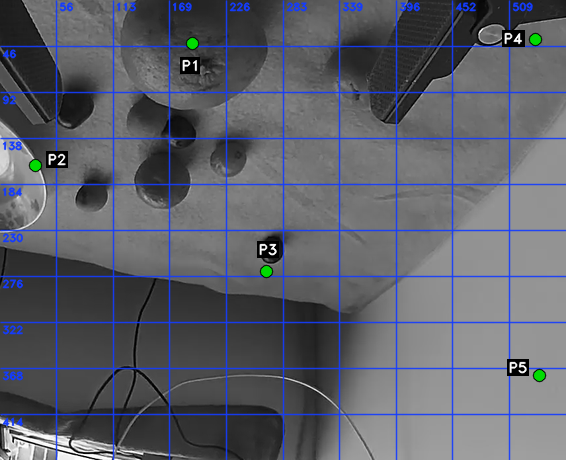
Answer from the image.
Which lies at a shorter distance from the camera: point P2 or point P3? Point P2 is closer.
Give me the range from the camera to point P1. Its depth is about 16.7 centimeters.
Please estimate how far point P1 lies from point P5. Around 28.4 centimeters.
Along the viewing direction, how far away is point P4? It's about 19.8 centimeters away.
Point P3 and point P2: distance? 25.8 centimeters or so.
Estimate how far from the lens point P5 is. Point P5 sits about 22.0 centimeters away.
